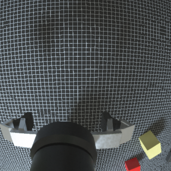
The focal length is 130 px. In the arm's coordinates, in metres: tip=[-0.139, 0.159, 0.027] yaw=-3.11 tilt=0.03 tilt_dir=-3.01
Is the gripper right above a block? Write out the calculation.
Block: at (150, 144)
Spot straight below the gripper: (67, 95)
Error right in the image ≈ 0.216 m
Error up in the image ≈ -0.125 m
Image right, in the arm's axes = (cos(yaw), sin(yaw)) = (cos(-3.11), sin(-3.11)) = (-1.000, -0.032)
Image up, in the arm's axes = (-sin(yaw), cos(yaw)) = (0.032, -1.000)
Move = error right × image right + error up × image up = 0.216 × (-1.000, -0.032) + (-0.125) × (0.032, -1.000) = (-0.220, 0.118) m
Target = tip + move = (-0.139, 0.159) + (-0.220, 0.118) = (-0.359, 0.277) m
Distance to move = √((-0.220)² + 0.118²) = 0.250 m
Lined up (within 0.02 m)? 0.250 ≥ 0.02, so no
